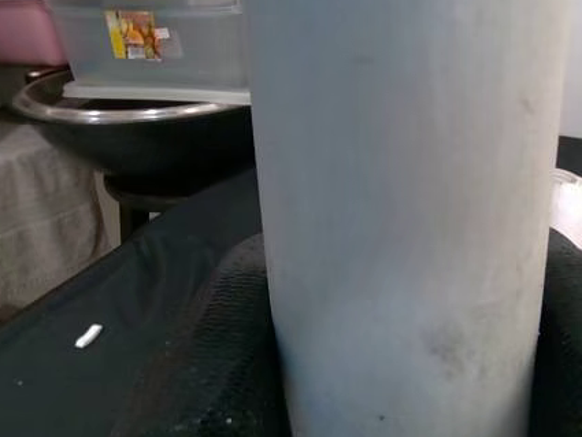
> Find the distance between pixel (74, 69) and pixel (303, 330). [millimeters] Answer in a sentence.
They're about 688 mm apart.
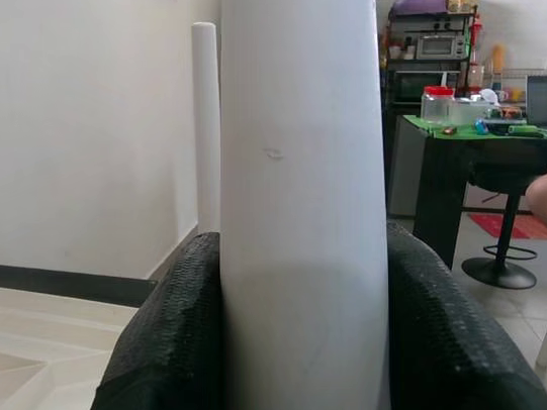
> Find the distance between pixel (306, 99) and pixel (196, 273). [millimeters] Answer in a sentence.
They're about 35 mm apart.
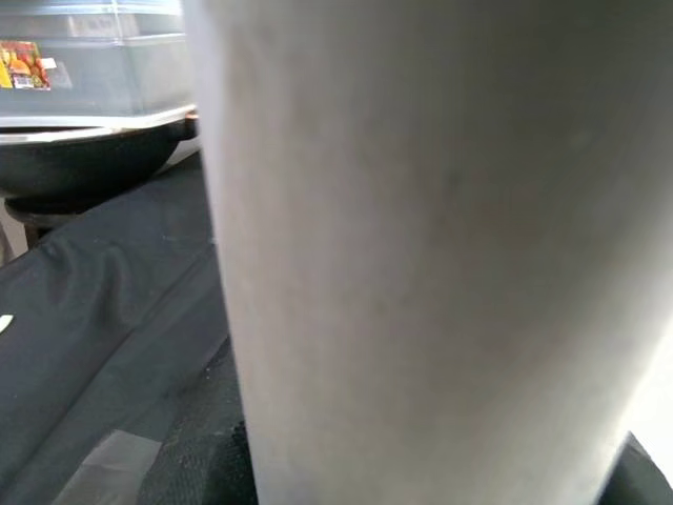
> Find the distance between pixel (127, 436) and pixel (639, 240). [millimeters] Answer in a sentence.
They're about 241 mm apart.
